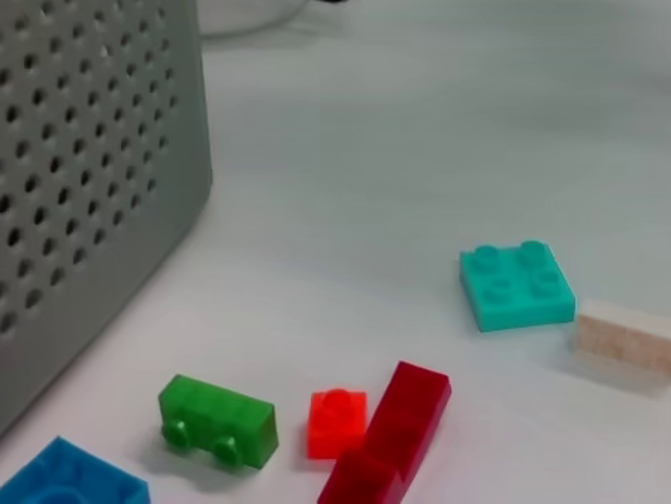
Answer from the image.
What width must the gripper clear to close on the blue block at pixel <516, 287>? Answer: about 33 millimetres
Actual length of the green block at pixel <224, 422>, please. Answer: about 33 millimetres
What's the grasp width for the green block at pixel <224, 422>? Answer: about 16 millimetres
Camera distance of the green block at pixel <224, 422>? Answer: about 243 millimetres
